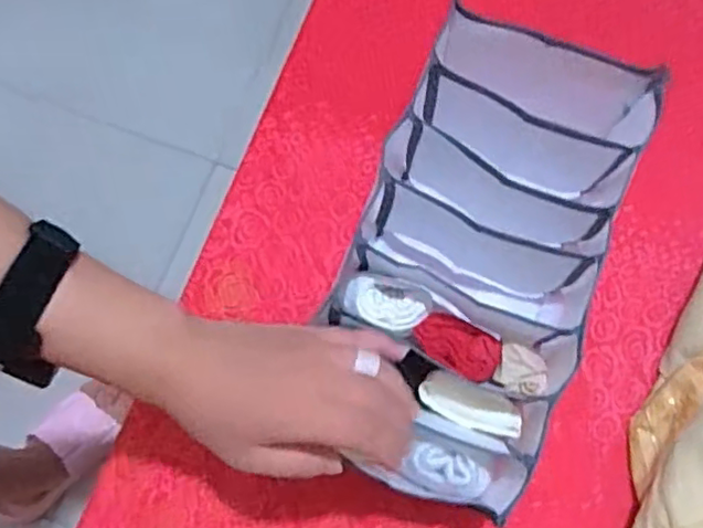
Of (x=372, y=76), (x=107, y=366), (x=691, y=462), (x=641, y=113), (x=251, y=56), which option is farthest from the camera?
(x=251, y=56)

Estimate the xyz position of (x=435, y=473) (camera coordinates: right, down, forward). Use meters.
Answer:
(0.063, 0.157, 0.485)

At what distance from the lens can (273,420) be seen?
35.9cm

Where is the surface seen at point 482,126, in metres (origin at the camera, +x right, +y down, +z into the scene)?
(0.107, -0.109, 0.550)

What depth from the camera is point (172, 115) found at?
1.88 metres

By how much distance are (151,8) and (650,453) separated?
1.62 m

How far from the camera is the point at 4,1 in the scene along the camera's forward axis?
70.55 inches

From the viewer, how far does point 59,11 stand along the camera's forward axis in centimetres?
179.1

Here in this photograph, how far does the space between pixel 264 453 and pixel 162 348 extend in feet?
0.25

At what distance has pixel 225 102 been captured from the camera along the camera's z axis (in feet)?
6.12

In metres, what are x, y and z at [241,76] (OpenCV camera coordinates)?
(-0.270, -0.466, 1.834)

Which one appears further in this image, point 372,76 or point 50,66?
point 50,66

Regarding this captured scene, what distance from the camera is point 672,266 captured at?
0.58m

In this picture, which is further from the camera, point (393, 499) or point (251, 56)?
point (251, 56)

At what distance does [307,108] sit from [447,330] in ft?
0.82

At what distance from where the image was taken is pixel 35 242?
344mm

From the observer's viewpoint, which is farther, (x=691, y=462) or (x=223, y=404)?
(x=691, y=462)

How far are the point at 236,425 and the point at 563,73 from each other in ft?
1.21

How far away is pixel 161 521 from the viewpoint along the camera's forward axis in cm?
54.8

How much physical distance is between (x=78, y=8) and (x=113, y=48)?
0.345 ft

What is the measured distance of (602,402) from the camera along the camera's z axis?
0.55 meters

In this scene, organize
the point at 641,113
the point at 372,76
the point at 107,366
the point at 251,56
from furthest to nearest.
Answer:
the point at 251,56
the point at 372,76
the point at 641,113
the point at 107,366

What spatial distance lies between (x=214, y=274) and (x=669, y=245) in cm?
40.8
